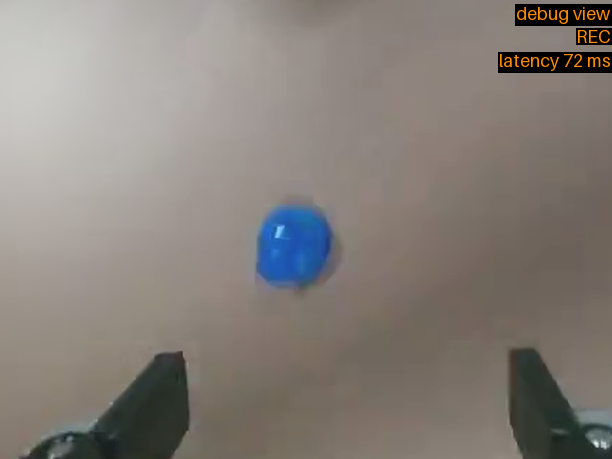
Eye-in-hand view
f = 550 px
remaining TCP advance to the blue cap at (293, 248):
11in
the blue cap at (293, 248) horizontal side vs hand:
left
